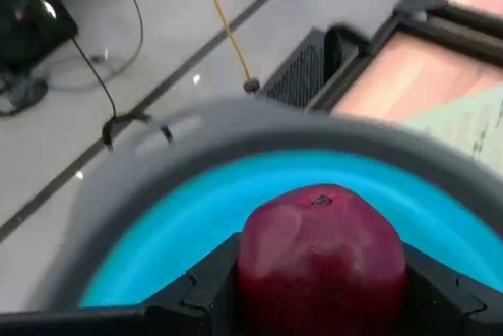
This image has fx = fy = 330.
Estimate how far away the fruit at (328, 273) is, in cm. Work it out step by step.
Actual size: about 4.0 cm
Edges: (238, 278), (405, 270)
Size in the image = sqrt((405 - 238)^2 + (278 - 270)^2) = 167 px
Depth = focal length * actual size / size in the image = 330 * 4.0 / 167 = 7.9 cm
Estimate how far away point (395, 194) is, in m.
0.15
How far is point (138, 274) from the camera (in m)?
0.15
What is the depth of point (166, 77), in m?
1.76
